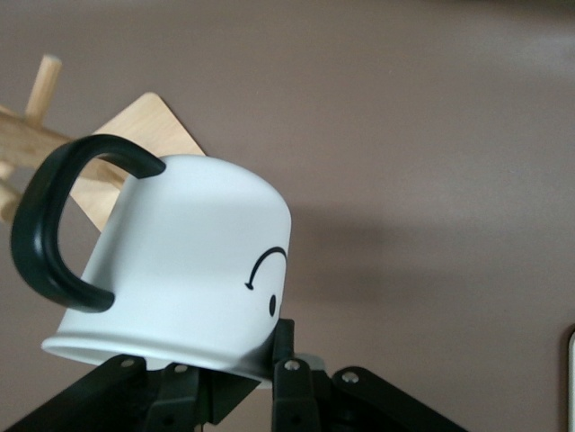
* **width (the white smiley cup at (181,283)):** 94 millimetres
